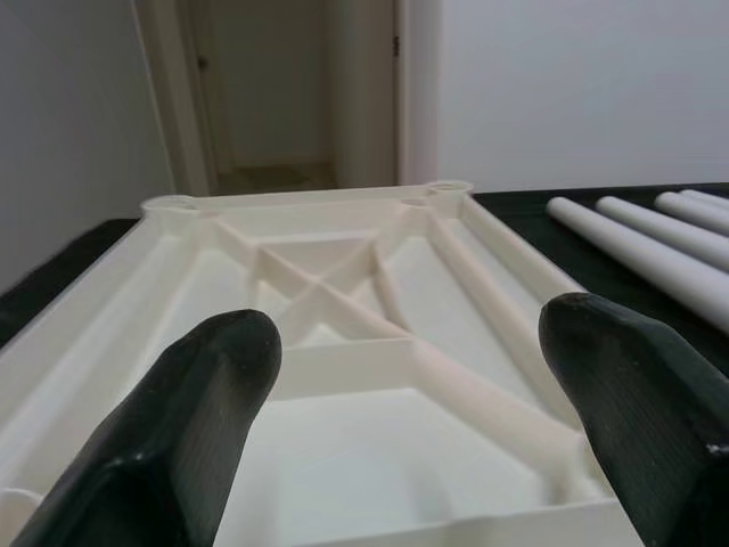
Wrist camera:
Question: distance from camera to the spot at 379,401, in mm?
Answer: around 238 millimetres

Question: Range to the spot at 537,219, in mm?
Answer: around 526 millimetres

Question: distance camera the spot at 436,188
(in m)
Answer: around 0.512 metres

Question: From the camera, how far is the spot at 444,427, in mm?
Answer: around 221 millimetres

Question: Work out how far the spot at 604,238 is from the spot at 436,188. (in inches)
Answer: around 7.0 inches

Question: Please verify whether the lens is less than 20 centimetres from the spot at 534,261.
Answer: no

